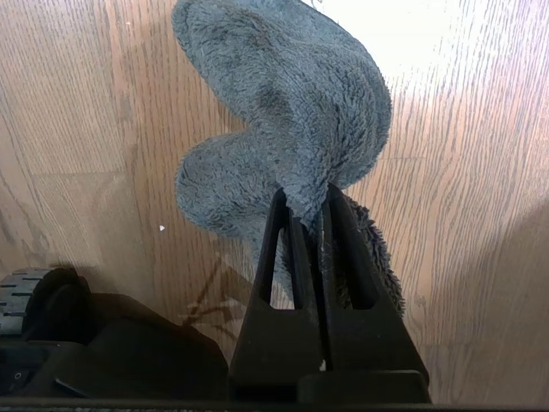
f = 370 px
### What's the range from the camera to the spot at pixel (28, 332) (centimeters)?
43.2 cm

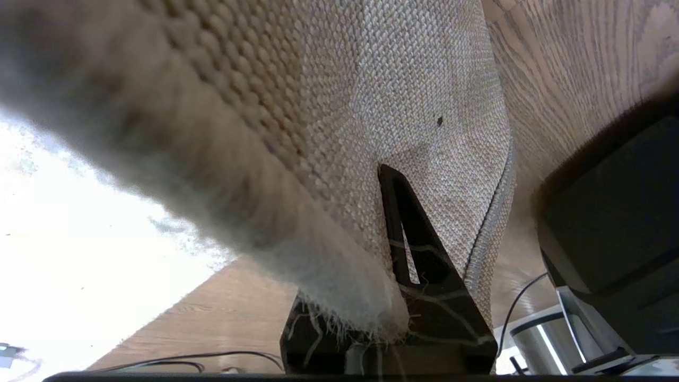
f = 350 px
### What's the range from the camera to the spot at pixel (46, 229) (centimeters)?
32.6 cm

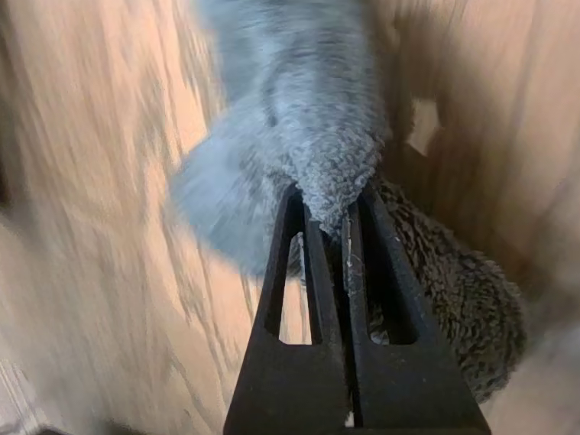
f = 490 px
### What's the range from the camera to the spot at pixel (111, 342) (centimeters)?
40.4 cm

